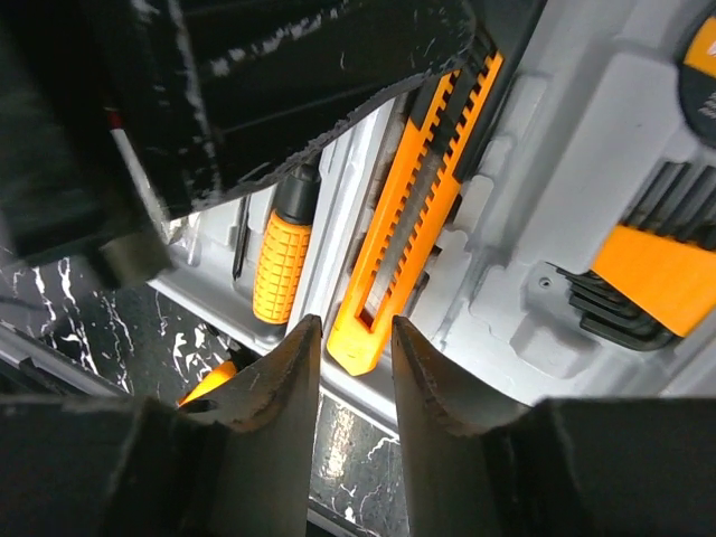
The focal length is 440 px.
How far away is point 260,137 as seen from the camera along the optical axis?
0.228 feet

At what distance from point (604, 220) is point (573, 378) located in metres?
0.065

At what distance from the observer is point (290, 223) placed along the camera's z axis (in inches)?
6.86

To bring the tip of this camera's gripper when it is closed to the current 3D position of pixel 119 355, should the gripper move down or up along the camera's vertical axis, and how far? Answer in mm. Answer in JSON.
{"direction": "down", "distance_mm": 39}

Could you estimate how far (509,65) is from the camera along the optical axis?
12.3 centimetres

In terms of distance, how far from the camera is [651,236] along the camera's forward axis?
0.411 ft

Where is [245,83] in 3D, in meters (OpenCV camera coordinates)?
(-0.017, -0.028, 0.063)

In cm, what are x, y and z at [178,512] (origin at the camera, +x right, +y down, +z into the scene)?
(-1.7, 2.3, 4.1)

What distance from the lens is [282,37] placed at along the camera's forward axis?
0.064 metres

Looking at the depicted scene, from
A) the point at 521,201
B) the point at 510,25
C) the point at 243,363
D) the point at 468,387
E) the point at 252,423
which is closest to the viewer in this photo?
the point at 252,423

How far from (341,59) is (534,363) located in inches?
4.93

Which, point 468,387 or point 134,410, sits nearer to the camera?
point 134,410

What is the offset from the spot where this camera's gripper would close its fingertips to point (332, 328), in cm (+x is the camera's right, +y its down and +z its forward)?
(-1.1, 0.4, 3.4)

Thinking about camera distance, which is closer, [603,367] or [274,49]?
[274,49]

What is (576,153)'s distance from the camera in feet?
0.411

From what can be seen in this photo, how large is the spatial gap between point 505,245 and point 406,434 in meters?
0.078

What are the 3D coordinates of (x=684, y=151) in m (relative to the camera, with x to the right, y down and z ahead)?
(0.086, -0.033, 0.116)

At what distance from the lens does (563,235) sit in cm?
13.6

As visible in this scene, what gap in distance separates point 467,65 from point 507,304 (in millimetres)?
79

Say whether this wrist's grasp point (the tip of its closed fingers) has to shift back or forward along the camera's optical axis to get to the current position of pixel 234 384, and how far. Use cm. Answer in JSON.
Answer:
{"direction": "back", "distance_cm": 6.1}

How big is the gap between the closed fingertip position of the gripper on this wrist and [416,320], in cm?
3.4

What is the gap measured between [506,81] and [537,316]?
77 millimetres

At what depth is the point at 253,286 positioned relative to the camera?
22.0cm

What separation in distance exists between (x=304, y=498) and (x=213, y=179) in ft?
0.253

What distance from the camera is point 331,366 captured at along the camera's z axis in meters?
0.196

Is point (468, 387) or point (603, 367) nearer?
point (468, 387)

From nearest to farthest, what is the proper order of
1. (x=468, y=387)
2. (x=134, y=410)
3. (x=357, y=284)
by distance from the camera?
(x=134, y=410) → (x=468, y=387) → (x=357, y=284)
